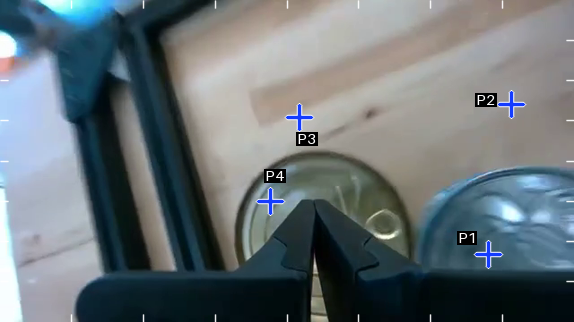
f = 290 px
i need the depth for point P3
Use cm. about 18.2 cm
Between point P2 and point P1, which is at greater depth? point P2
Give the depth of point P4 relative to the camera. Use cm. about 15.6 cm
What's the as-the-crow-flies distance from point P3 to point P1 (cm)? about 12.0 cm
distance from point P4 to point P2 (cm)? about 13.6 cm
